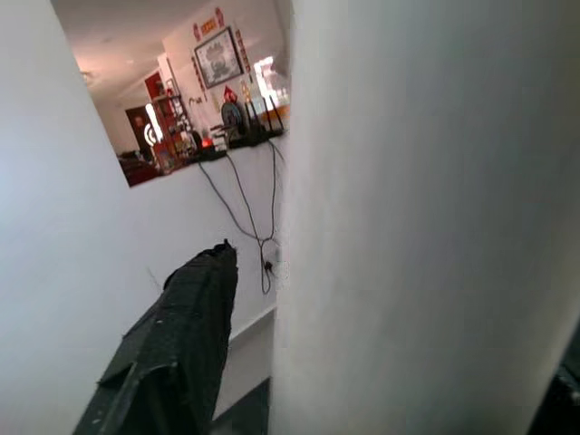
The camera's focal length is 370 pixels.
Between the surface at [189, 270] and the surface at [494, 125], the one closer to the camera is the surface at [494, 125].
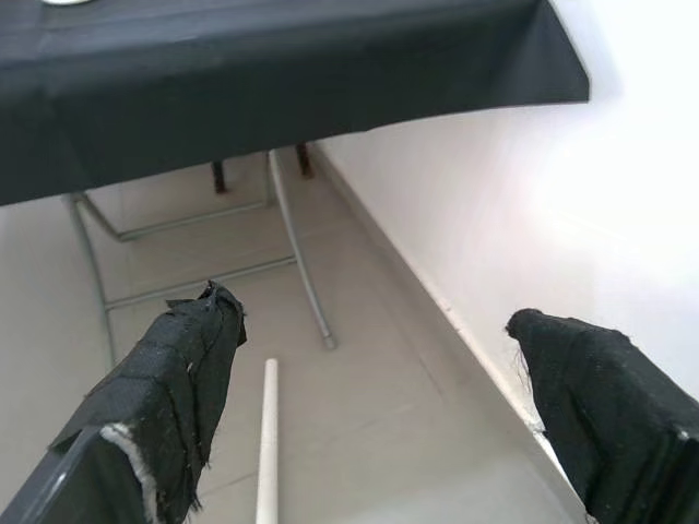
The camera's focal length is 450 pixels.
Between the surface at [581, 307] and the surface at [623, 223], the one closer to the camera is the surface at [623, 223].
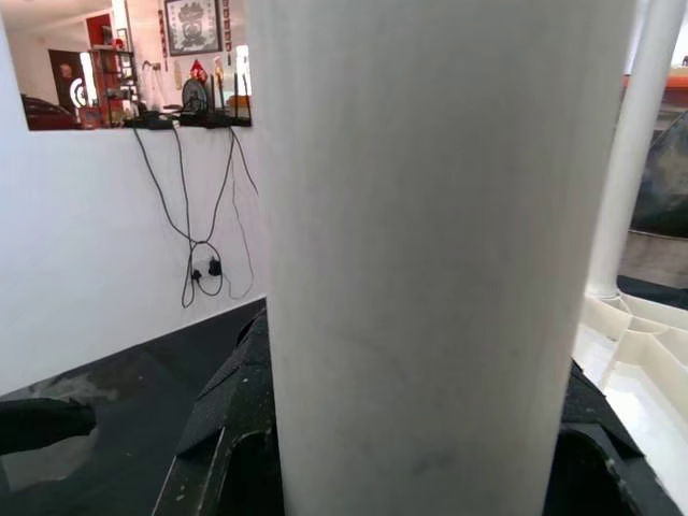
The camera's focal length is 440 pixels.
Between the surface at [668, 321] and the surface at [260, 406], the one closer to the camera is the surface at [260, 406].
